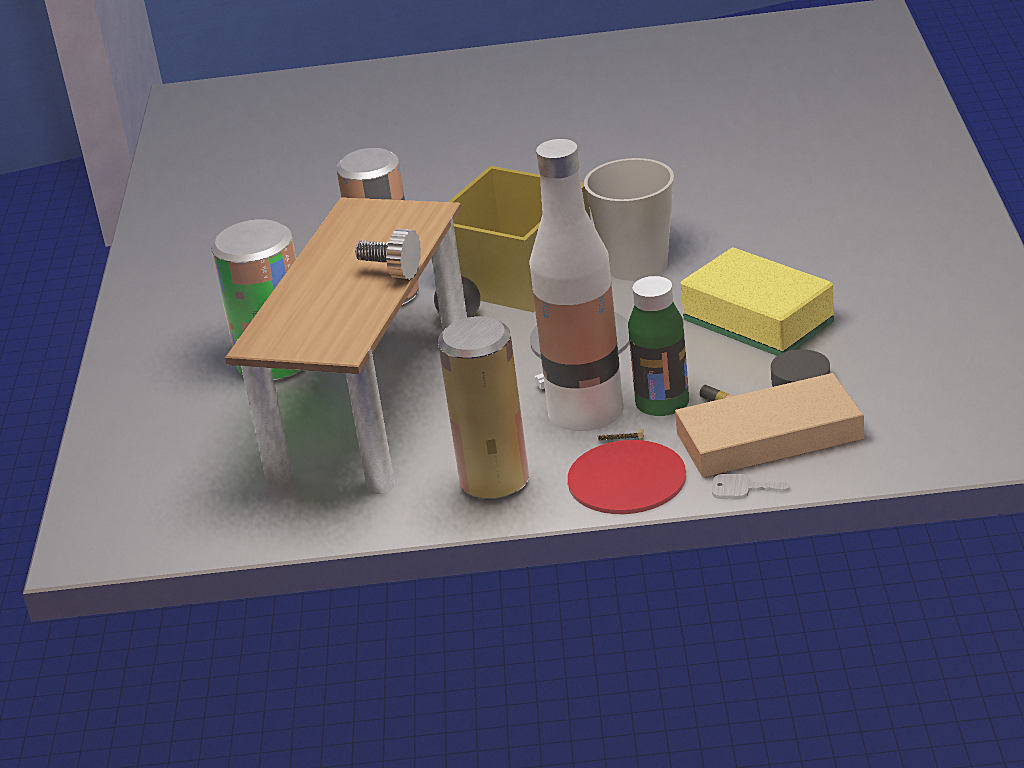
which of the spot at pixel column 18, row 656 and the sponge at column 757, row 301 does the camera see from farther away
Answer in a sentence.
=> The spot at pixel column 18, row 656 is deeper.
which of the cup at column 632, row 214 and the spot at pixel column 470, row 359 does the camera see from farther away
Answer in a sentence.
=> The cup at column 632, row 214 is deeper.
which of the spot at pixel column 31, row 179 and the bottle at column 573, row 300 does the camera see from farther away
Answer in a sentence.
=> The spot at pixel column 31, row 179 is deeper.
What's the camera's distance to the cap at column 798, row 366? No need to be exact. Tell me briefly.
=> 166 centimeters from the camera.
